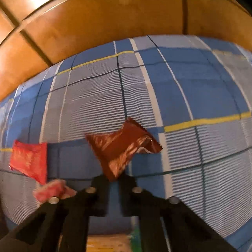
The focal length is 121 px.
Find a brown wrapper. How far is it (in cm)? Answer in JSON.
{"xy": [122, 148], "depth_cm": 10.9}
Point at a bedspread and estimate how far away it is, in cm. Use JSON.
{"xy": [204, 174], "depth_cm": 9.5}
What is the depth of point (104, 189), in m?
0.08
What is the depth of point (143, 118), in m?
0.14
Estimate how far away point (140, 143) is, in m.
0.11
